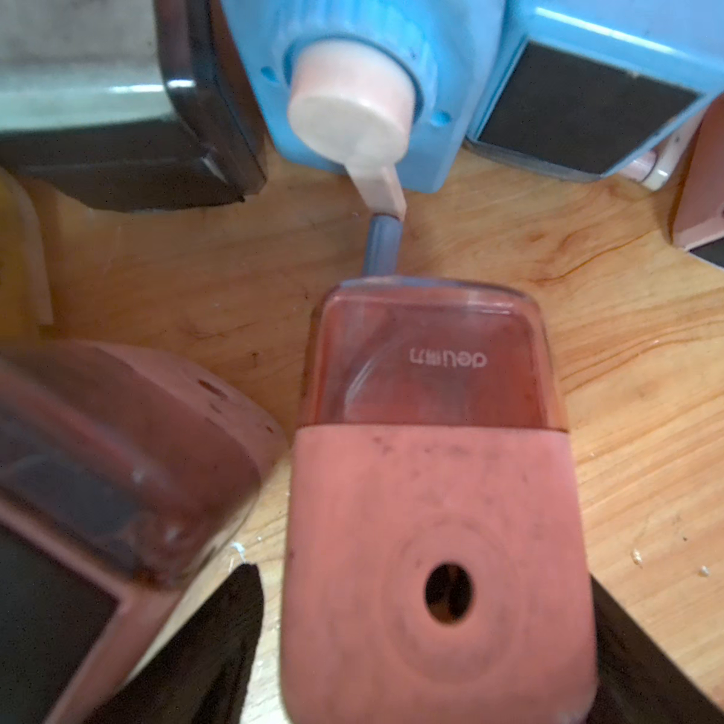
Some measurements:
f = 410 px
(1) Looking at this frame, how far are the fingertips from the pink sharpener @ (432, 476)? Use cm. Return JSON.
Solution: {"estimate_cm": 4.2}
